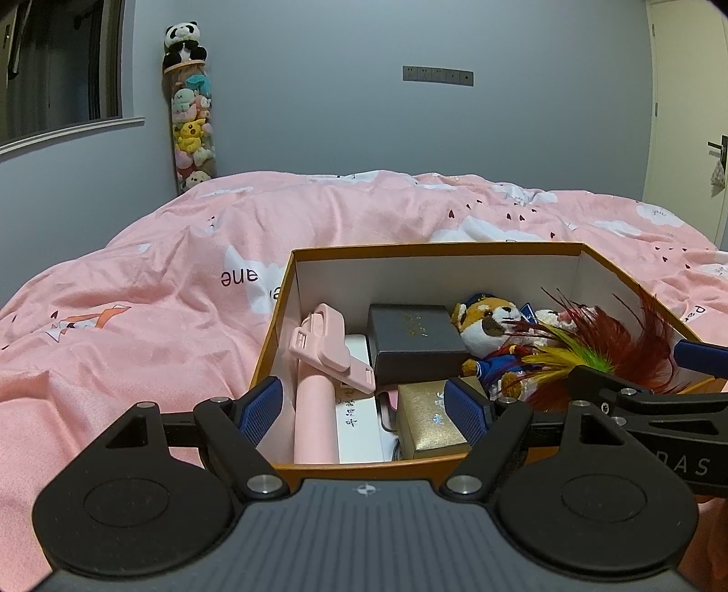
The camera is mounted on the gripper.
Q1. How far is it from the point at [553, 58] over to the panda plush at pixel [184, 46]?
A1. 228.7 centimetres.

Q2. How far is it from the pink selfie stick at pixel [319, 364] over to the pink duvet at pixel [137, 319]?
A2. 23.0 centimetres.

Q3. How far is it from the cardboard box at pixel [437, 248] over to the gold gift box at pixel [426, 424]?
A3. 16.2 centimetres.

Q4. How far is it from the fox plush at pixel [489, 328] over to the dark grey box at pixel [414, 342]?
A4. 6.5 centimetres.

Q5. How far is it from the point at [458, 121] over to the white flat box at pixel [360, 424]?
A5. 203.0 centimetres.

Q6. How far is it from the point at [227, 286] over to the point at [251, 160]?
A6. 187.7 centimetres.

